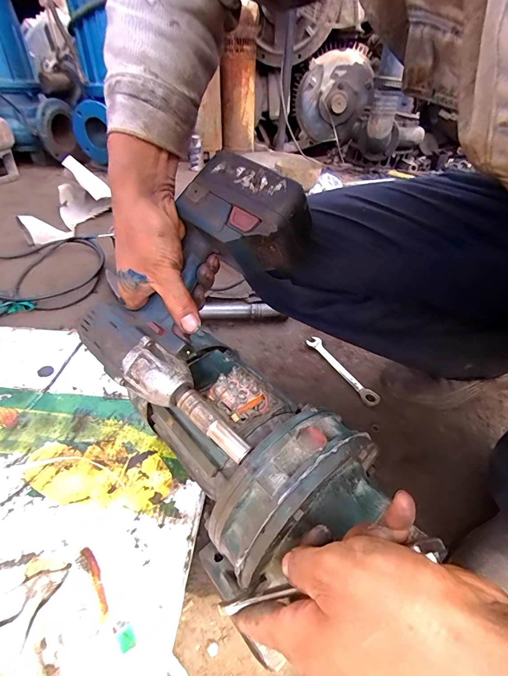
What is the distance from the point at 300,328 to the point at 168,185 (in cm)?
42.7

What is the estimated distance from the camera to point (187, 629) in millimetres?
310

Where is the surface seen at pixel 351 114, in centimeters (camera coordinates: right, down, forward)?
(60.6, -138.5, 214.1)

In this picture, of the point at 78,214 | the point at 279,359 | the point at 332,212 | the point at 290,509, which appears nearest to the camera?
the point at 290,509

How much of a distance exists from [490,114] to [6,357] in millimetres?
662

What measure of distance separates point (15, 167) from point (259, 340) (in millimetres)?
1328

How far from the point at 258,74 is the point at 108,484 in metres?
2.707

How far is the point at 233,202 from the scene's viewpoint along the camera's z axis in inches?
12.33

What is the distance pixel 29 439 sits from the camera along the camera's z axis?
1.421 feet

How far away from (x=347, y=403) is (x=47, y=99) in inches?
83.76

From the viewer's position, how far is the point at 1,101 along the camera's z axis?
4.286ft

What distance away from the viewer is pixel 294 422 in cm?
28.1

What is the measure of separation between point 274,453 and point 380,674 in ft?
0.456

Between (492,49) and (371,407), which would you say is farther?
(371,407)

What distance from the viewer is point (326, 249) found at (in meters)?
0.402

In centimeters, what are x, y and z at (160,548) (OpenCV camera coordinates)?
(-9.8, 22.0, 34.9)

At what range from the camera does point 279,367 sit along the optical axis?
0.596 m

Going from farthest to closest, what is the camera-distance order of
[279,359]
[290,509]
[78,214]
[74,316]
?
[78,214] → [74,316] → [279,359] → [290,509]

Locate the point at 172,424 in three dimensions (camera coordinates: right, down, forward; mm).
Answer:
(-81, 86, 335)

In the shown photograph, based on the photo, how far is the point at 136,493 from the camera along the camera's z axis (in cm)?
39.1

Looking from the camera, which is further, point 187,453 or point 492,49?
point 187,453

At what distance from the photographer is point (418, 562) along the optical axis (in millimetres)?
158

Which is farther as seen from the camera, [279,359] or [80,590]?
[279,359]
